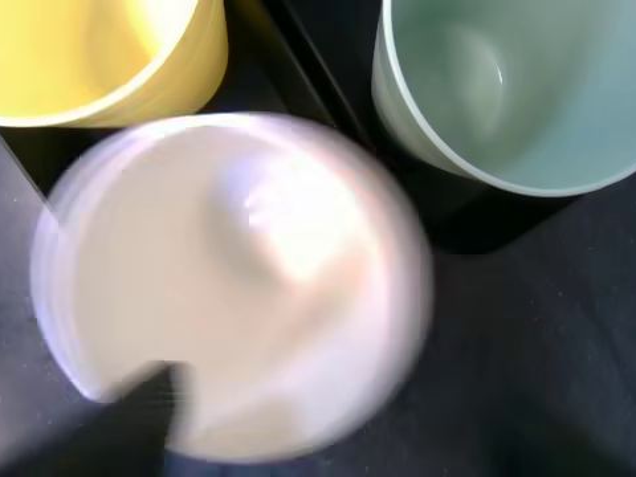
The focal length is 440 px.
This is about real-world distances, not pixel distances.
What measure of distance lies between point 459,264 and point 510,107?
2.62 inches

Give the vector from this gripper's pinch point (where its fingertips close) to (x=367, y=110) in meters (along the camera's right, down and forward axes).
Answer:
(0.016, -0.086, 0.075)

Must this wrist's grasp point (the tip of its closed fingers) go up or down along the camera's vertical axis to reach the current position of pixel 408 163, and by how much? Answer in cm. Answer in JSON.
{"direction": "up", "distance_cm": 6.6}

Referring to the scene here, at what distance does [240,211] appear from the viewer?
158 mm

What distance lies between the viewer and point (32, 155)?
0.551 feet

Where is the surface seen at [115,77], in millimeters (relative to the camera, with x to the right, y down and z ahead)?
(-77, -62, 169)

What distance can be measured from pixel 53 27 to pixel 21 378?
135mm

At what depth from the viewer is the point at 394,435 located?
18.5cm

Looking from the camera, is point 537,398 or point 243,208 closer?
point 243,208

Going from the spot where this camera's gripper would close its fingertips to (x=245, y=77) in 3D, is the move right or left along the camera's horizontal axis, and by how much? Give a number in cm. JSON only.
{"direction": "left", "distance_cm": 3.2}

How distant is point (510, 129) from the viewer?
0.168m

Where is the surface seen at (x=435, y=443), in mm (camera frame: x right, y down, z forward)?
(51, 89, 186)

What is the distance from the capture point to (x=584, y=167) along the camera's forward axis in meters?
0.114

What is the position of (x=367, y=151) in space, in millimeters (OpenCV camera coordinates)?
(20, -35, 174)

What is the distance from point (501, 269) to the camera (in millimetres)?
179

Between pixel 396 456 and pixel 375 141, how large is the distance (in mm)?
135

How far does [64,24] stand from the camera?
0.161m

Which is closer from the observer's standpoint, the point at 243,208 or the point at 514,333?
the point at 243,208

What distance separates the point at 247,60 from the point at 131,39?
4.4cm

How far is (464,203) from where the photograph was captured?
6.94 inches

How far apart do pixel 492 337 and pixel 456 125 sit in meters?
0.091

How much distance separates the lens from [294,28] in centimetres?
16.9

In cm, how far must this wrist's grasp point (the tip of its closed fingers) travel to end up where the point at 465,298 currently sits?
10.2

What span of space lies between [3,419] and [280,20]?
0.194 meters
